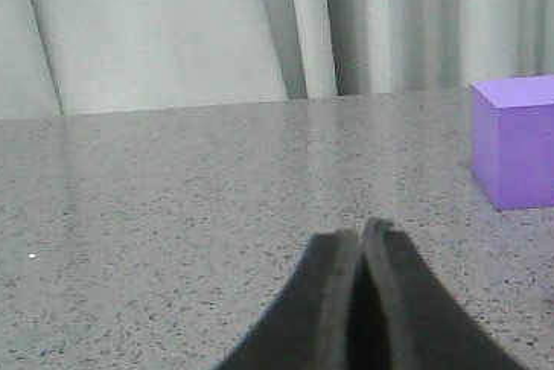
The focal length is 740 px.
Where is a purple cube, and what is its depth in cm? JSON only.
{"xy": [541, 125], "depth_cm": 40.4}
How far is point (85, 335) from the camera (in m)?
0.319
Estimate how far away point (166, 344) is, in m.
0.309
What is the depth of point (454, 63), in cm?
69.6
